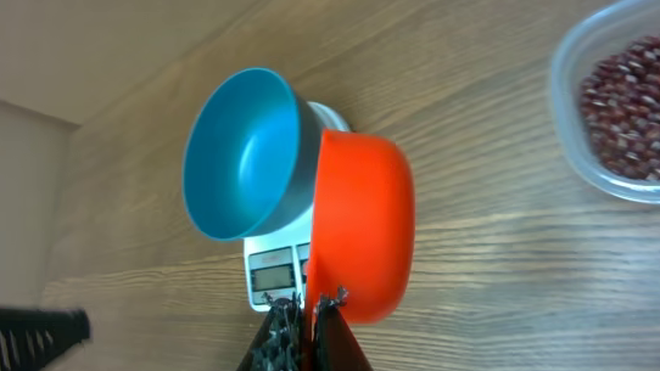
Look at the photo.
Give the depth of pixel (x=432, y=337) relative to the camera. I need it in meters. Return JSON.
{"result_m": 0.326}

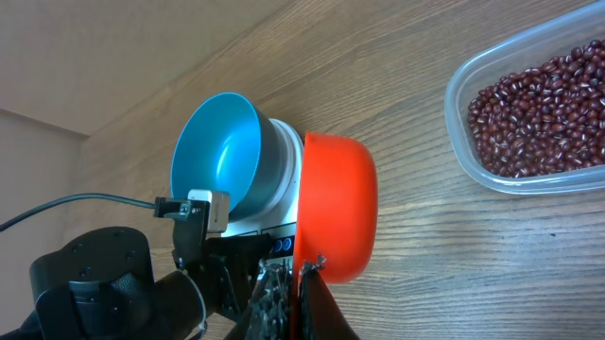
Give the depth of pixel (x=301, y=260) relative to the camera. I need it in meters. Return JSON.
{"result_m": 0.096}

